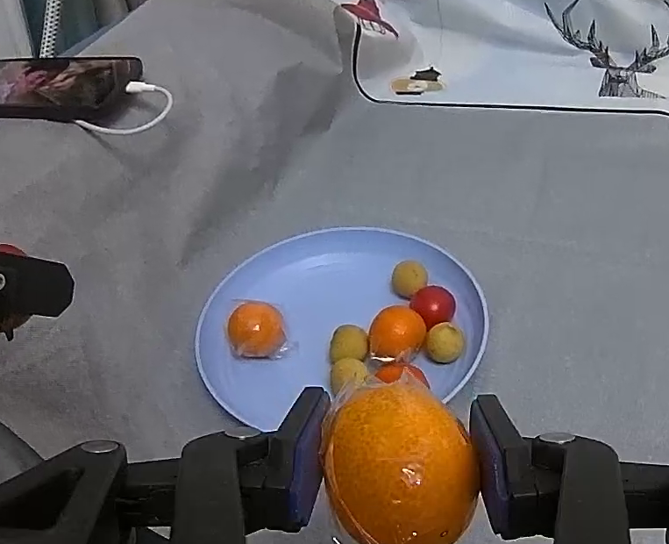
Please tell me the depth of point [567, 372] as seen from the camera. (in centimeters) Answer in a sentence.
=> Its depth is about 40.3 centimeters.
How far is point [168, 408] to point [567, 372] in centimeters? Tell me briefly.
=> roughly 26.0 centimeters
From the camera's point of view, which is nearer: point [168, 408] or point [247, 241]? Answer in a sentence.
=> It looks like point [168, 408] is nearer.
